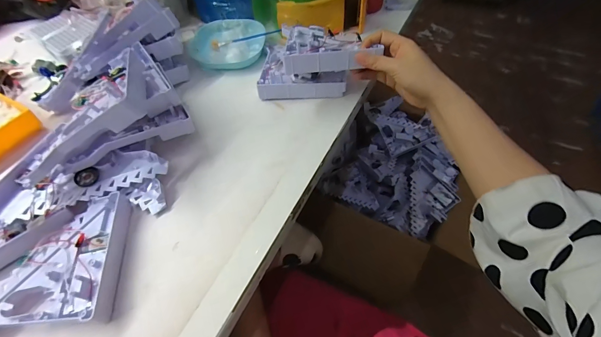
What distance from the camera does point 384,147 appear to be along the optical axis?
82.0cm

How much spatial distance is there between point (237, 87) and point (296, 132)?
0.15 metres

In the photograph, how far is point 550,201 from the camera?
31.3 centimetres

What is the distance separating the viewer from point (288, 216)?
344 millimetres

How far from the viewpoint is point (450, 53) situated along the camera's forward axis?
1711 mm

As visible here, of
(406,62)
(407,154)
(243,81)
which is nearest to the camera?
(406,62)

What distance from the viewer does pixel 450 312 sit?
70.5 cm

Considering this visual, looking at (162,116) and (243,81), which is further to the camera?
(243,81)

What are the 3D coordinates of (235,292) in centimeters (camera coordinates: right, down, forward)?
(-6.6, 12.7, 29.7)

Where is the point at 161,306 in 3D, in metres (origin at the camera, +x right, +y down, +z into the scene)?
(-0.139, 0.138, 0.290)

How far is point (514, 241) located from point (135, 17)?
57.0 cm

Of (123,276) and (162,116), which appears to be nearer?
(123,276)

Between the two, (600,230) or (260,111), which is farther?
(260,111)

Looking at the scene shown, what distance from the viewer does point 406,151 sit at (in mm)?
806

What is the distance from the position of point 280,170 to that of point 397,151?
0.51 meters

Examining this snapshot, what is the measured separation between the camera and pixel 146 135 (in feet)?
1.22

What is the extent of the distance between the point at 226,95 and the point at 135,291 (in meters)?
0.31

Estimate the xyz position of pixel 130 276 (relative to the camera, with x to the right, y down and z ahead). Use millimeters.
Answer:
(-180, 114, 307)

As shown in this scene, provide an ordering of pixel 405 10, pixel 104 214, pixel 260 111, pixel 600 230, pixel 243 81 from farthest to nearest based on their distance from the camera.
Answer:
pixel 405 10 → pixel 243 81 → pixel 260 111 → pixel 104 214 → pixel 600 230

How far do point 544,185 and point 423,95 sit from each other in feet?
0.54

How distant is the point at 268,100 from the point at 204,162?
144mm

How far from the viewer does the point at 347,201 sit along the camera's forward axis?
2.602 feet

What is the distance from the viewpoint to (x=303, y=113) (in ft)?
1.44
